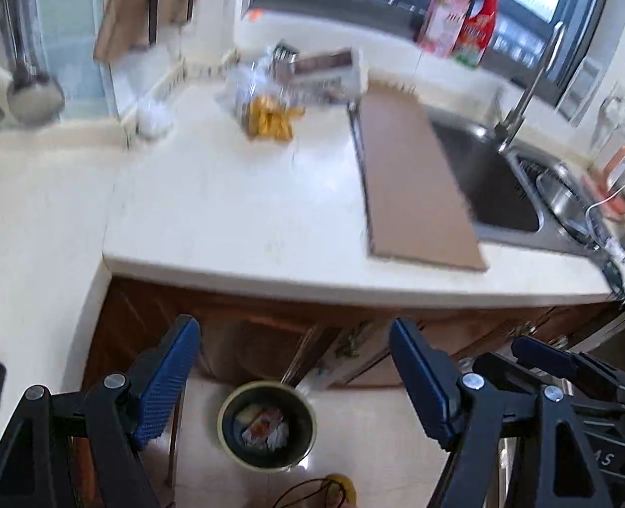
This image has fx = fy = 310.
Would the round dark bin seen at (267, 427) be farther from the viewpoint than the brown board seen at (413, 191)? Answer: Yes
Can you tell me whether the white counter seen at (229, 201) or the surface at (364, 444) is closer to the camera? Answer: Going with the white counter seen at (229, 201).
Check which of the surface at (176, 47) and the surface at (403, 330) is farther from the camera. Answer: The farther one is the surface at (176, 47).
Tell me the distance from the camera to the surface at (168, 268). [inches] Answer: Somewhere near 11.7 inches.
